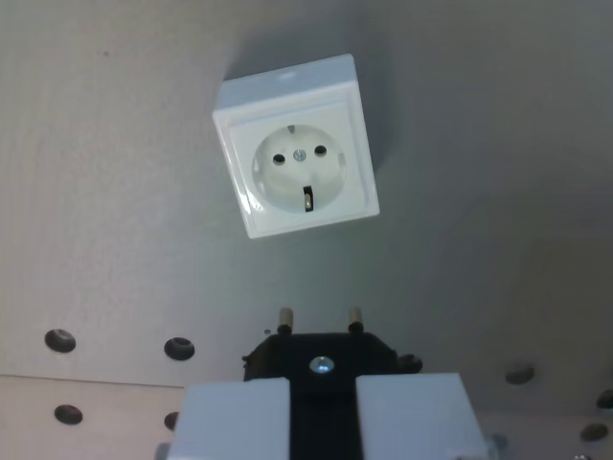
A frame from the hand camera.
width of the white socket: 58 millimeters
